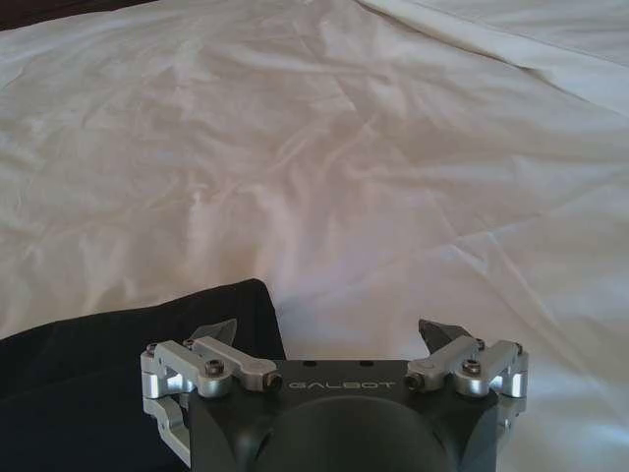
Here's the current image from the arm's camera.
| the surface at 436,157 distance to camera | 15.8 in |
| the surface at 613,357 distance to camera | 9.2 in |
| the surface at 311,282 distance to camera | 12.8 in |
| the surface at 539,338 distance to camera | 10.0 in |
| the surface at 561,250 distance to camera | 11.7 in |
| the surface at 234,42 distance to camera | 30.4 in |
